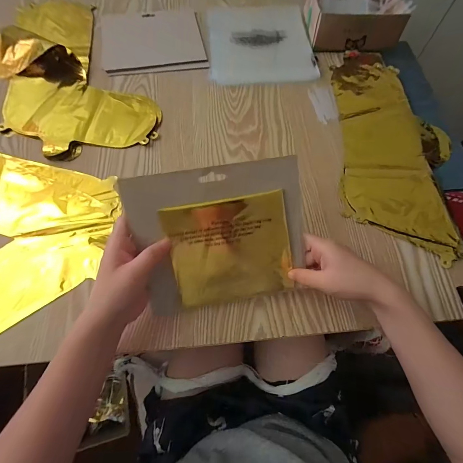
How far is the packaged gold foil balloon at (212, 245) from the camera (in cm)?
31.1
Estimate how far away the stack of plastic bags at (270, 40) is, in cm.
56.9
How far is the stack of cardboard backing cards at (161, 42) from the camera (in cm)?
55.5
